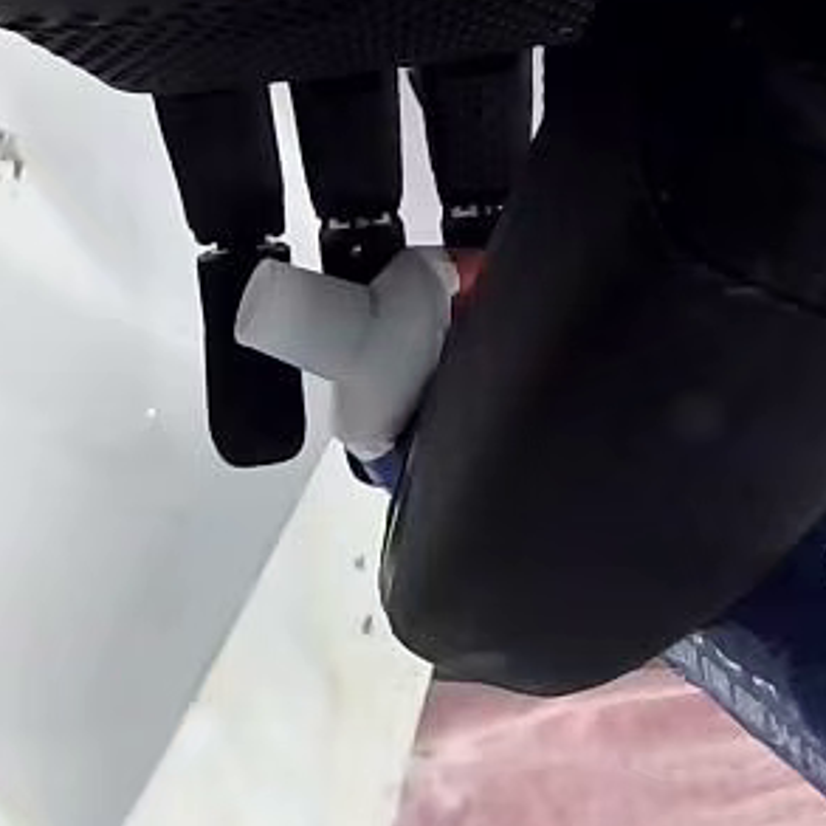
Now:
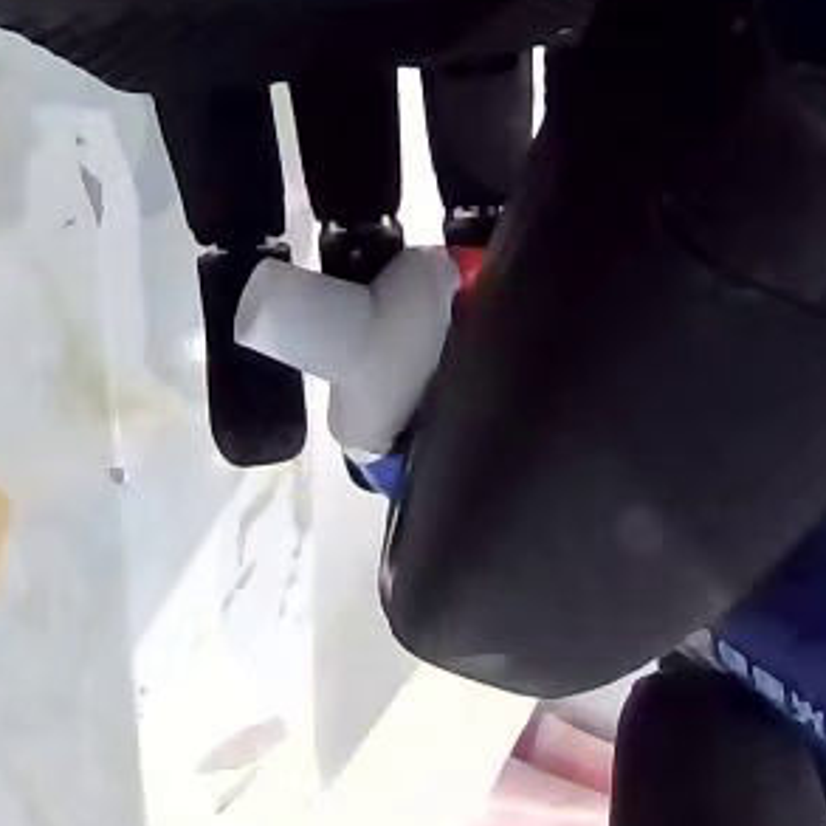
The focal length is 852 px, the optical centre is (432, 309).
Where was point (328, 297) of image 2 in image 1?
moved
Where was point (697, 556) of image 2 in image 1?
on the gripper
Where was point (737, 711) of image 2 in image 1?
moved
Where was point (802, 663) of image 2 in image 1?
on the gripper
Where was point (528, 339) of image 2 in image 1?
on the gripper
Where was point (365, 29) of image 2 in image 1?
on the gripper
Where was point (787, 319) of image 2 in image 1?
on the gripper
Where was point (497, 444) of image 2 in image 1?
on the gripper
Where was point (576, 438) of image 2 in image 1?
on the gripper
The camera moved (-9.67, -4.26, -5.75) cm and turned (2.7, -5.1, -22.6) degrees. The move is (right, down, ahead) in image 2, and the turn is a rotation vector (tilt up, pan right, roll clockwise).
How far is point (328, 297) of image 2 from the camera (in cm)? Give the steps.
Same point in image 1: it moved, so can't triangulate
Depth by eye: about 12.0 cm
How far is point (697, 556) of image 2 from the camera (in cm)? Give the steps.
Same point in image 1: it moves with the camera, so can't triangulate
Depth by eye: about 6.9 cm
